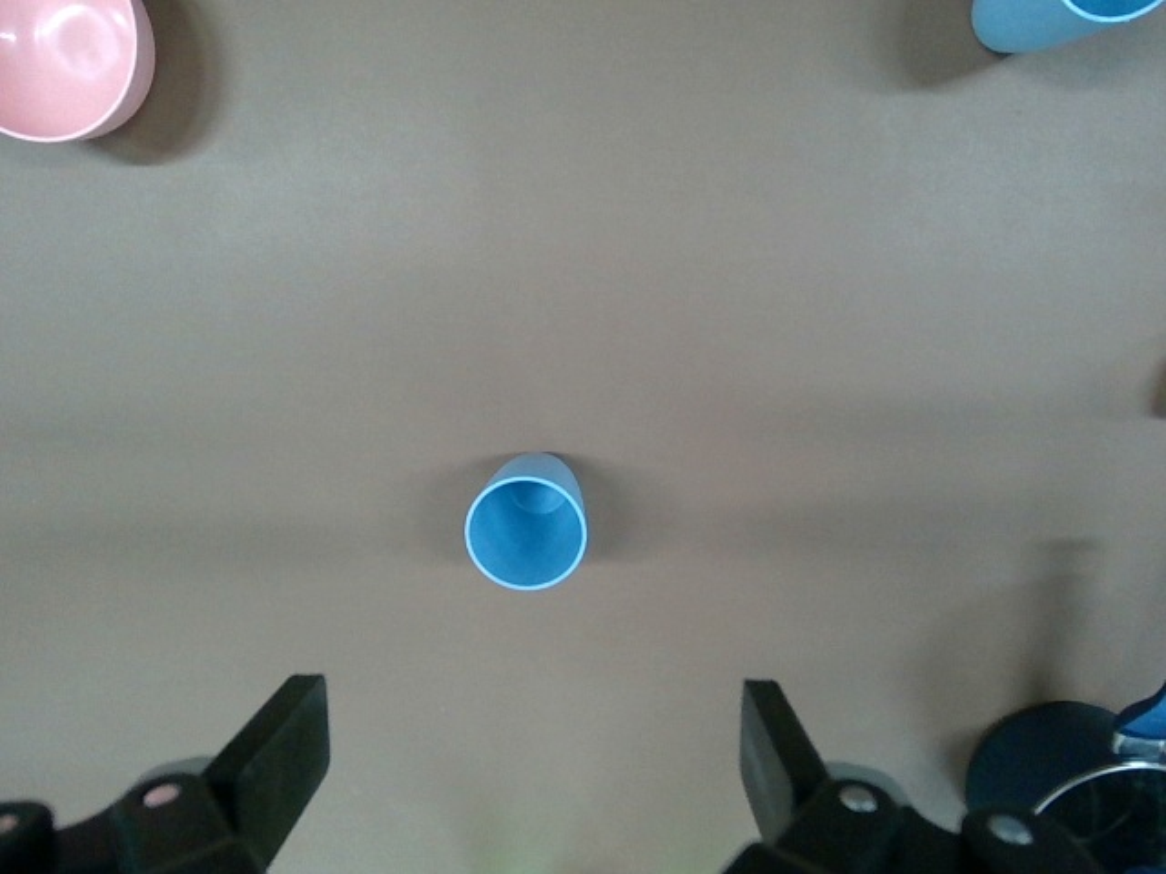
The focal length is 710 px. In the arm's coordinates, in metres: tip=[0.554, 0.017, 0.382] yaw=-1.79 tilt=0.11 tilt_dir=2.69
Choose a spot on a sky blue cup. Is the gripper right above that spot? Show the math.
Sky blue cup: at (527, 527)
Going straight down, the gripper lands at: (580, 407)
Error right in the picture ≈ -0.040 m
Error up in the picture ≈ -0.086 m
Picture right, in the arm's axes = (cos(yaw), sin(yaw)) = (cos(-1.79), sin(-1.79)) = (-0.217, -0.976)
Picture up, in the arm's axes = (-sin(yaw), cos(yaw)) = (0.976, -0.217)
Move = error right × picture right + error up × picture up = -0.040 × (-0.217, -0.976) + (-0.086) × (0.976, -0.217) = (-0.075, 0.058) m
Goal = tip + move = (0.554, 0.017) + (-0.075, 0.058) = (0.479, 0.075) m
Length of the move = √((-0.075)² + 0.058²) = 0.095 m
Lined up (within 0.02 m)? 0.095 ≥ 0.02, so no
